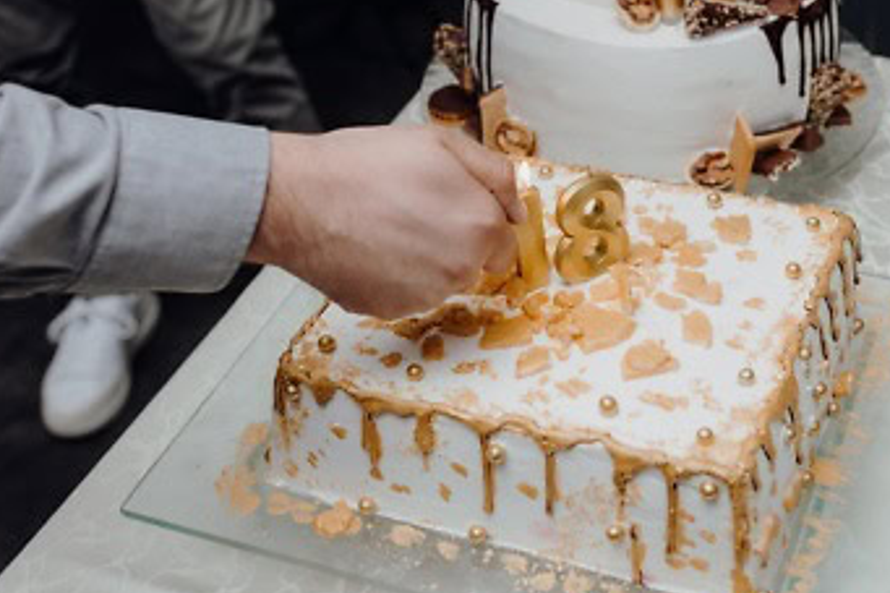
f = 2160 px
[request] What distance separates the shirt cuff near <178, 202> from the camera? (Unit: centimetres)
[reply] approximately 115.0cm
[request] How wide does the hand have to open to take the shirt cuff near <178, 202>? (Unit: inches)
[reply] approximately 4.4in
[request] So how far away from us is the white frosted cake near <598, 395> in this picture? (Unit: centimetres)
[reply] approximately 120.1cm
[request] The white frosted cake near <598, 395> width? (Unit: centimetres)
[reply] approximately 24.1cm
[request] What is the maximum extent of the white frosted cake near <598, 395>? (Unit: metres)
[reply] approximately 0.339m
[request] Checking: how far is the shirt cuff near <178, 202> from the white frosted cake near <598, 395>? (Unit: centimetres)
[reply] approximately 25.3cm
